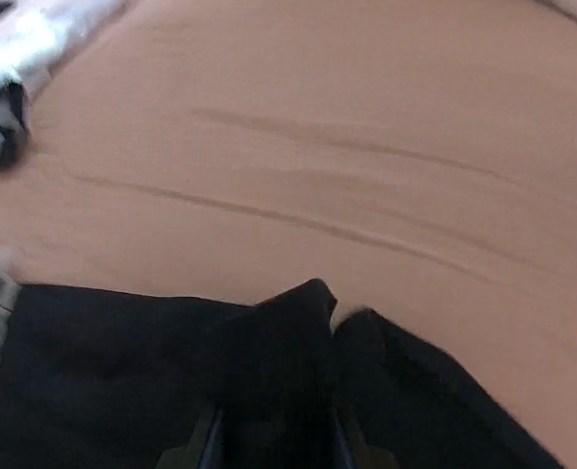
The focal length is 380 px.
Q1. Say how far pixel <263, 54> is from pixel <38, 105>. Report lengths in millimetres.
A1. 230

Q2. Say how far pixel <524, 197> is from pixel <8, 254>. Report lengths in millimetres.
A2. 318

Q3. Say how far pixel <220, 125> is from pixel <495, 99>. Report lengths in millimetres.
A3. 191

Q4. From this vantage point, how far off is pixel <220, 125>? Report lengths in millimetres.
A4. 238

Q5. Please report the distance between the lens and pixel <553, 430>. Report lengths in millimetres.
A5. 118

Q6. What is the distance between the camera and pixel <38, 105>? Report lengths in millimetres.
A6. 314

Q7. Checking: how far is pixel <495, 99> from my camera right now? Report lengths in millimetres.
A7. 235

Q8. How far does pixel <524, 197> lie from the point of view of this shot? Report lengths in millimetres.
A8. 185

